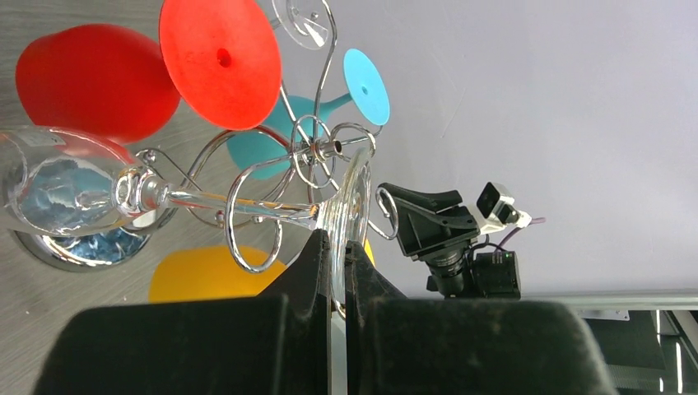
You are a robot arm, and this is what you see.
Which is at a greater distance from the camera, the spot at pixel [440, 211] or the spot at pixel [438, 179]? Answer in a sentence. The spot at pixel [438, 179] is the farther one.
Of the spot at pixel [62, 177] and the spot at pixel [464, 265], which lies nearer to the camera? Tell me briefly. Going with the spot at pixel [62, 177].
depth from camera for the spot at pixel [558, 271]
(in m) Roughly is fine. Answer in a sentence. It's 0.80 meters away.
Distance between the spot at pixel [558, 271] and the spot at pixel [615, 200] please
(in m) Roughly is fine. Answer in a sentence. I'd say 0.20 meters.
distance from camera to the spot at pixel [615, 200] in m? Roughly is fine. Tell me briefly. Roughly 0.70 meters.
